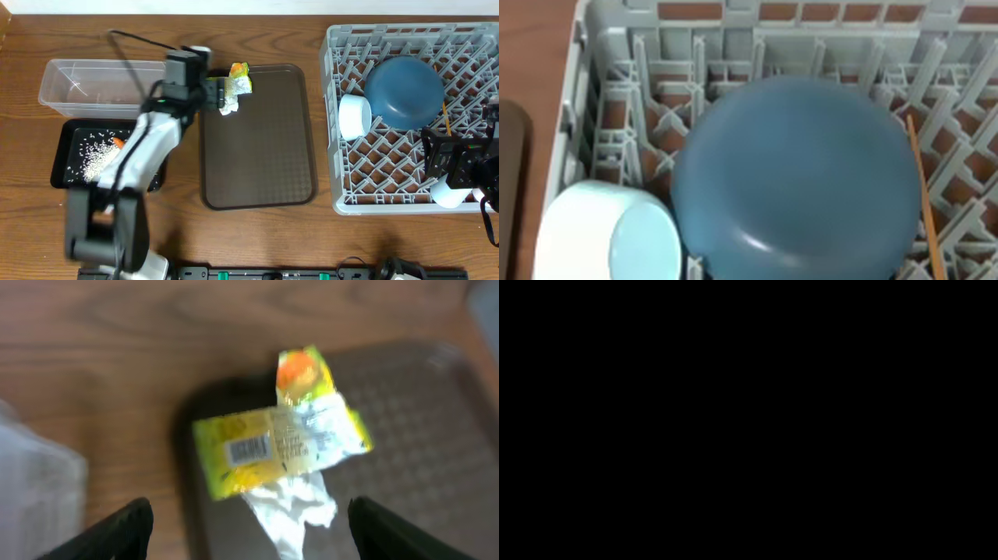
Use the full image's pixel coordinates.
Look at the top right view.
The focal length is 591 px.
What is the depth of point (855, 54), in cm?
58.1
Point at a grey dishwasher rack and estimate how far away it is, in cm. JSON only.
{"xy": [844, 8], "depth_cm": 55.1}
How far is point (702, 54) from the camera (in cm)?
57.6
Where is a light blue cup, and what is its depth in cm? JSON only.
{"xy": [606, 258], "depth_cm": 39.4}
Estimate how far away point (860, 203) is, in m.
0.43
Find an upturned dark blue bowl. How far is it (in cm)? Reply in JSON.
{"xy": [797, 188], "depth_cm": 43.0}
